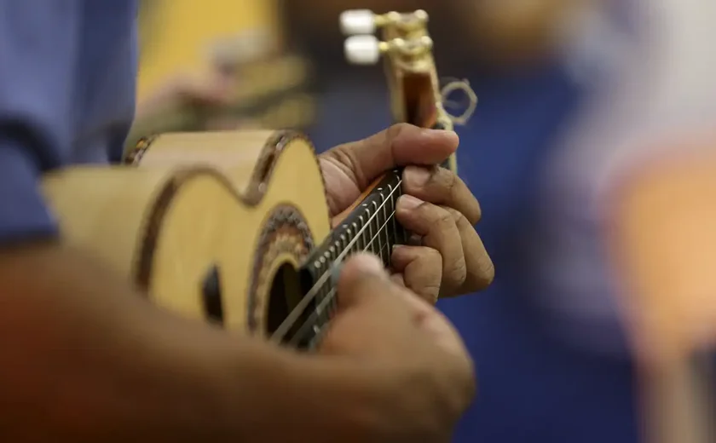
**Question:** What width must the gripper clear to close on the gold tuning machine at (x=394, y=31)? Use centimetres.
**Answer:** 3.7cm

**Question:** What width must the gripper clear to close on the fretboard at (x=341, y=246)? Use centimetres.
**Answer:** 4.0cm

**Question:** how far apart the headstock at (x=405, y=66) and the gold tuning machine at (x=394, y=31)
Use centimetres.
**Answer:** 2.9cm

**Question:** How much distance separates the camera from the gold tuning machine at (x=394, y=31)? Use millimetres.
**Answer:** 863mm

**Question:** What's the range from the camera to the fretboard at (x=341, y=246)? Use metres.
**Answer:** 0.667m

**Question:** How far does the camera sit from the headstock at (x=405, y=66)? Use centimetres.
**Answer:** 85.4cm

